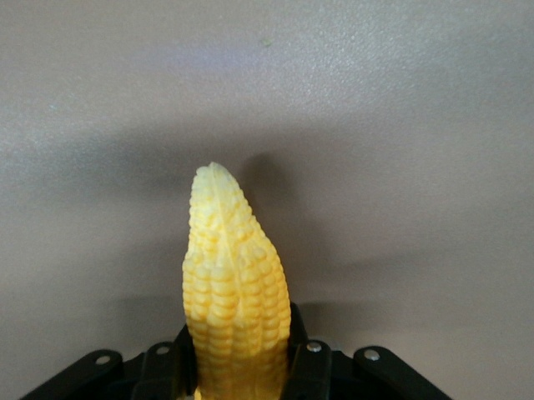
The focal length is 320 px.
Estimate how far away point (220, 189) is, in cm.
11.5
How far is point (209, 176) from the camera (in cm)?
11.6
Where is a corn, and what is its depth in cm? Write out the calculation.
Location: (236, 296)
Endpoints: (183, 281), (285, 281)
Apparent size = 285 - 183 = 102 px
True size: about 3.8 cm
Depth = focal length * true size / apparent size = 320 * 3.8 / 102 = 11.9 cm
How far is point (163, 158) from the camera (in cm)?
13.4
